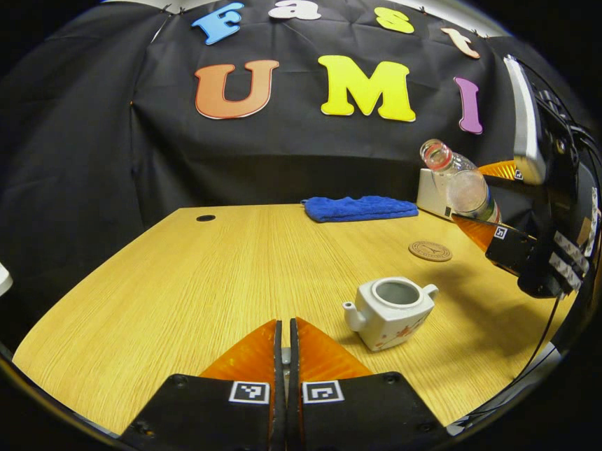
[INFO] the point at (188, 199) vs the point at (227, 274) nearer: The point at (227, 274)
[INFO] the point at (324, 238) distance from lens: 45.2 cm
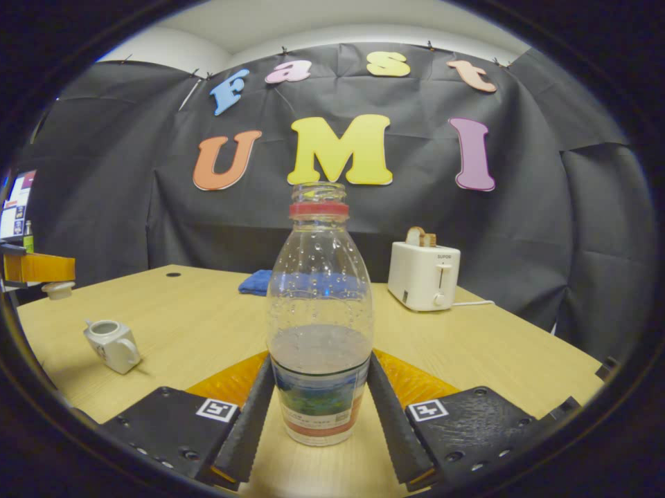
[INFO] the point at (271, 102) vs the point at (321, 203) nearer: The point at (321, 203)
[INFO] the point at (167, 132) distance from lens: 87.4 cm
